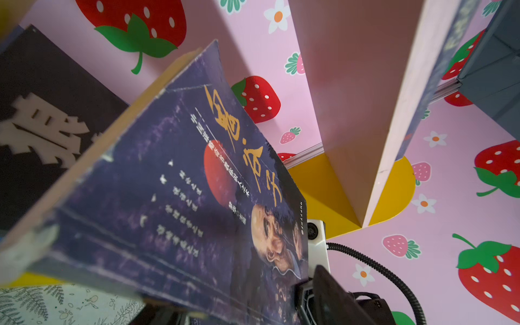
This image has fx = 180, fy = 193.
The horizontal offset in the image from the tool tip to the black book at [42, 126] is 158 millimeters left.
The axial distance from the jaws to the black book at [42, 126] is 78 millimeters.
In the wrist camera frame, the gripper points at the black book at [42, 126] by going up.
